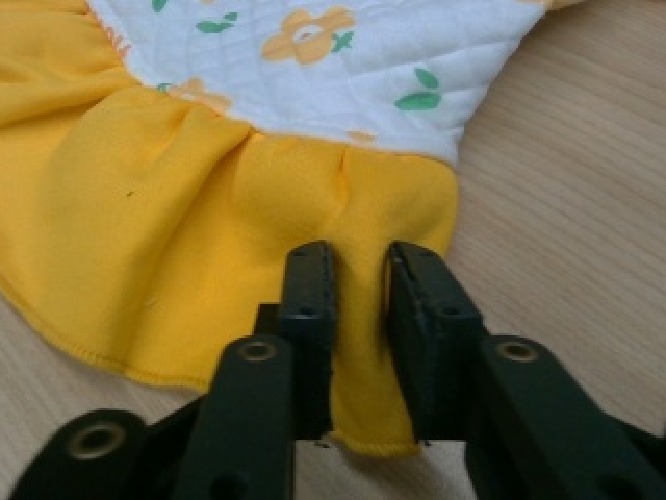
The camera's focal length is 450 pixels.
**In this picture, how far from the camera is the yellow fabric at x=138, y=228 in mm? No need to be exact.**
98

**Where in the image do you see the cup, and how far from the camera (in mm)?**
cup not visible

**Please tell me the depth of the spot at x=63, y=161 as seen from the camera. Use mm. No need to be exact.**
114

